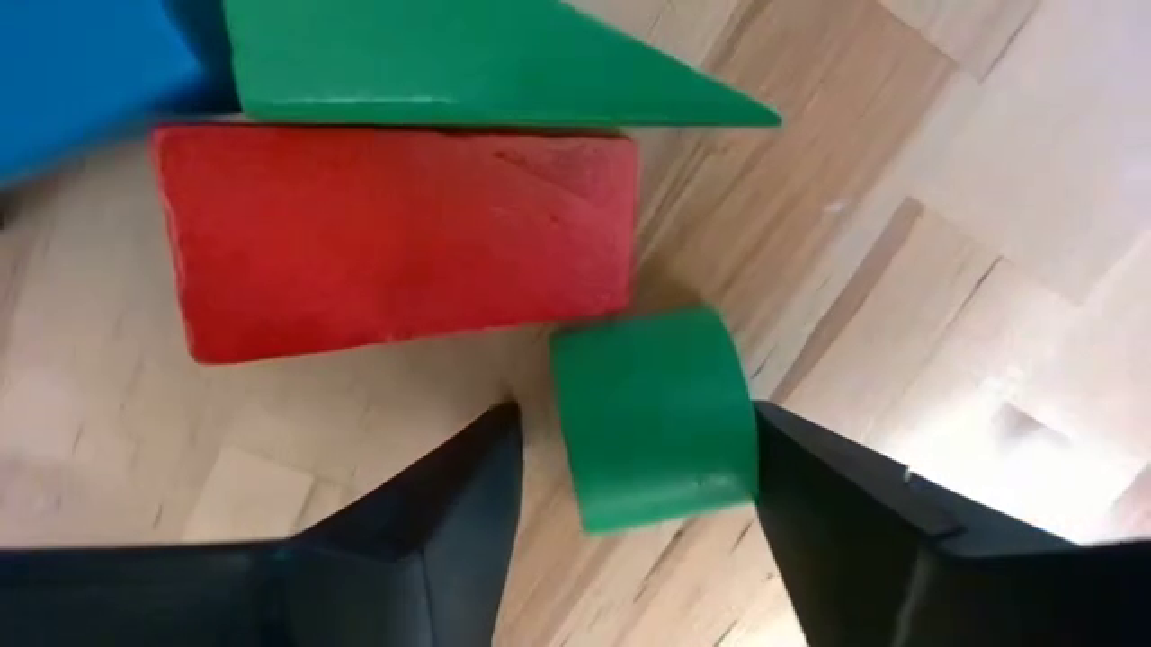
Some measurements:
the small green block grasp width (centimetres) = 2.9
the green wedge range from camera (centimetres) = 6.1
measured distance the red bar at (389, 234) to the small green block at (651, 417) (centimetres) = 4.6
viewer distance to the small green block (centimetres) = 8.9
